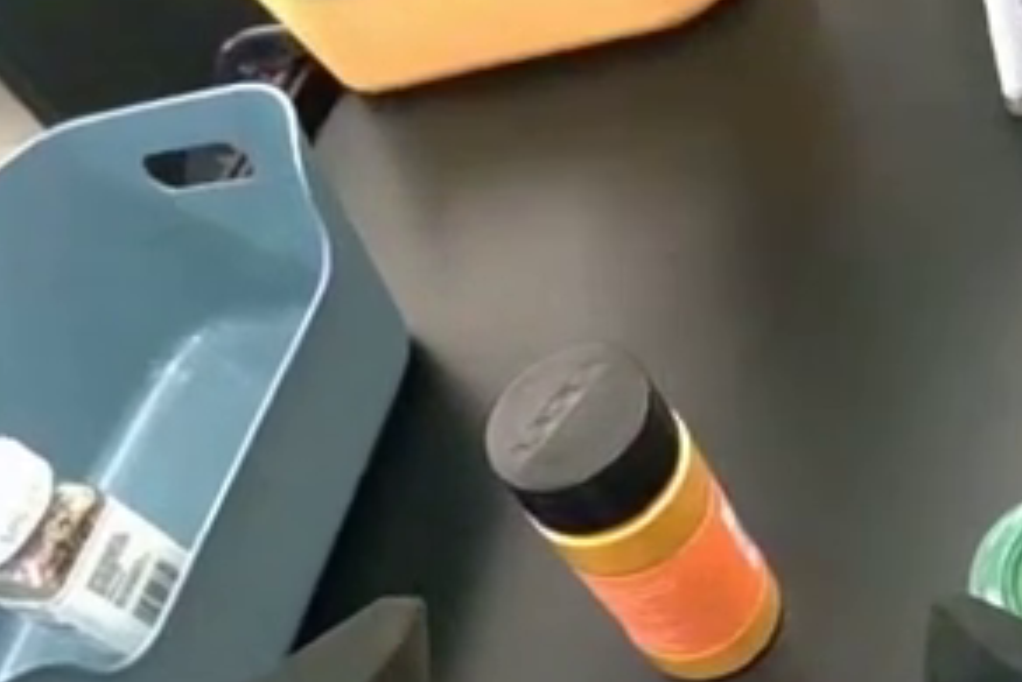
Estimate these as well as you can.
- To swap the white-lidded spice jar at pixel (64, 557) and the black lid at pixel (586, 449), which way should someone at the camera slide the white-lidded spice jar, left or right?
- Right
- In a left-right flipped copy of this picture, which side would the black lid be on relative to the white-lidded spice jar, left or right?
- Left
